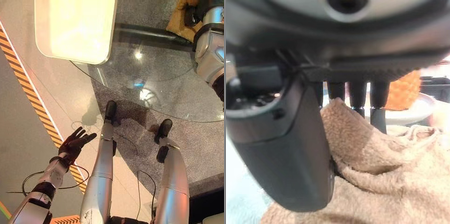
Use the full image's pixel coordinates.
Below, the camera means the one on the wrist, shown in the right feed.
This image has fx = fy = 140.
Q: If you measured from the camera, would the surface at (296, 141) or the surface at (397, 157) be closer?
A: the surface at (296, 141)
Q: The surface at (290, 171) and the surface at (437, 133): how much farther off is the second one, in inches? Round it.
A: ~3 inches
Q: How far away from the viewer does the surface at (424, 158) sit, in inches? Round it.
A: ~4 inches
